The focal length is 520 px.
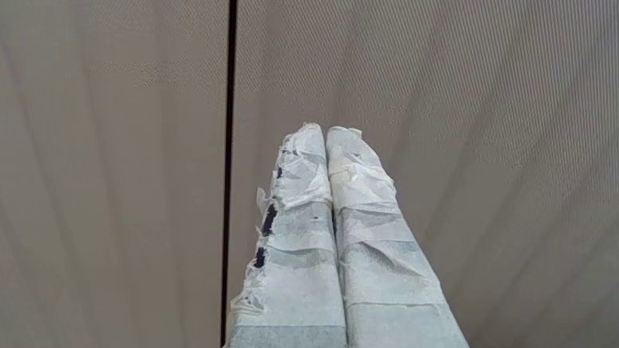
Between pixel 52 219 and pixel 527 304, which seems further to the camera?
pixel 527 304

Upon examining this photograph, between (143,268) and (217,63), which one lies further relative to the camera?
(143,268)

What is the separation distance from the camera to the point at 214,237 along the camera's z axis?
62.0 centimetres

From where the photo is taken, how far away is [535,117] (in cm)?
52.0

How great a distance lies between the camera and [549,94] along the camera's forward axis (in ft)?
1.66

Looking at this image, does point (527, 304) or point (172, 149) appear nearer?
point (172, 149)

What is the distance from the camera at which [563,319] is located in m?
0.75

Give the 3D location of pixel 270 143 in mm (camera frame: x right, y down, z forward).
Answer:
(-41, -31, 529)

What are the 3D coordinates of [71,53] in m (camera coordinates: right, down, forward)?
(-0.217, -0.110, 0.456)

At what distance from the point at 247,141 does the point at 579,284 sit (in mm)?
491

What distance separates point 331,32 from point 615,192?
1.246 feet

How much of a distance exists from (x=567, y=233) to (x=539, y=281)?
0.301 ft

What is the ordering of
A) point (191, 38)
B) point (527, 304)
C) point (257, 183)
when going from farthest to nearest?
point (527, 304) > point (257, 183) > point (191, 38)

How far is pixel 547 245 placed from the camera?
645mm

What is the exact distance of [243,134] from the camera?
52.2 cm

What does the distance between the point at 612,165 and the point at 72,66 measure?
22.08 inches

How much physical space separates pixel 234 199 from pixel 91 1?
0.26 metres

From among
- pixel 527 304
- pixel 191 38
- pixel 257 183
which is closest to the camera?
pixel 191 38

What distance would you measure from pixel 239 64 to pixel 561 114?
32.0 cm

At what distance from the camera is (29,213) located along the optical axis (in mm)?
586

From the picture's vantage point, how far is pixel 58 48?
0.45m

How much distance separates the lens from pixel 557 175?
0.57 m

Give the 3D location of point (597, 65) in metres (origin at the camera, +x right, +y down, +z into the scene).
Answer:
(0.266, -0.100, 0.487)
